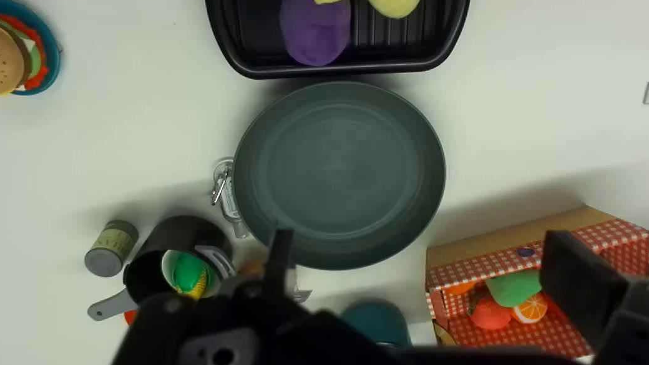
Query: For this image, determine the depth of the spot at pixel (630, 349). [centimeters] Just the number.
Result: 8.7
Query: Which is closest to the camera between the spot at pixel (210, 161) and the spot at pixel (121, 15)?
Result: spot at pixel (121, 15)
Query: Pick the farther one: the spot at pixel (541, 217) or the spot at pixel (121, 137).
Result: spot at pixel (541, 217)
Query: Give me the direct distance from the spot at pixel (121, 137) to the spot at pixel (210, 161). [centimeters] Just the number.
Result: 10.3
